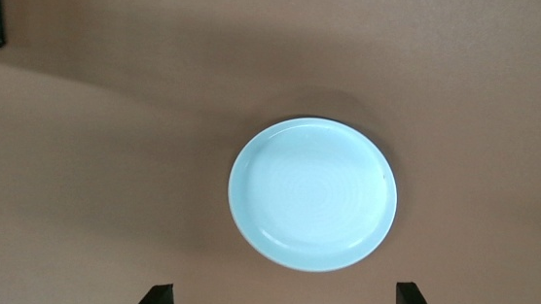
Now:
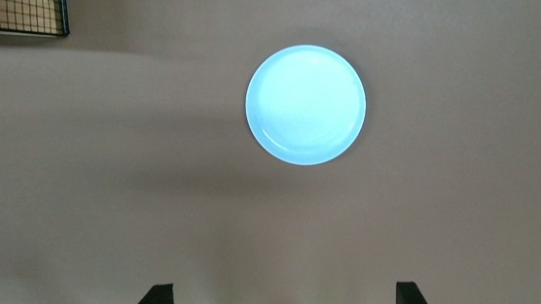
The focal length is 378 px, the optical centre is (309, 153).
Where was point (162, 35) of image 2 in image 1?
[127, 68]
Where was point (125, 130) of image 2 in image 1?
[71, 179]
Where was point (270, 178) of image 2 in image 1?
[251, 270]
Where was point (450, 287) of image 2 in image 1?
out of view
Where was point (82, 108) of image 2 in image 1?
[18, 142]
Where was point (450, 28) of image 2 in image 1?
[540, 126]
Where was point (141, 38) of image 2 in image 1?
[99, 67]
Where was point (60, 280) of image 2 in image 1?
out of view
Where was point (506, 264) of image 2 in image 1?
out of view
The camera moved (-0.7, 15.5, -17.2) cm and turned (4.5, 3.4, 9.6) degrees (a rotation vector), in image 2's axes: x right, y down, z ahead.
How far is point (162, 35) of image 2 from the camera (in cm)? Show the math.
Match in image 1: (127, 68)
Lens distortion: small
With the camera's turn undone = (127, 68) rotated by (-4.5, -3.4, -9.6) degrees = (91, 130)
Shift in y = 130 − 35 = 95 px
Pixels from centre = 130 − 153 = -23 px
Depth = (focal length × move down − pixels from centre × move ahead) / shift = (378 × 15.5 − (-23) × (-17.2)) / 95 = (5859 − 395.6) / 95 = 5463.4 / 95 = 57.5 cm
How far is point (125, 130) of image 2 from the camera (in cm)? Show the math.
Match in image 1: (71, 179)
Lens distortion: small
With the camera's turn undone = (71, 179) rotated by (-4.5, -3.4, -9.6) degrees = (46, 254)
Shift in y = 254 − 130 = 124 px
Pixels from centre = 254 − 153 = 101 px
Depth = (focal length × move down − pixels from centre × move ahead) / shift = (378 × 15.5 − 101 × (-17.2)) / 124 = (5859 − (-1737.2)) / 124 = 7596.2 / 124 = 61.3 cm
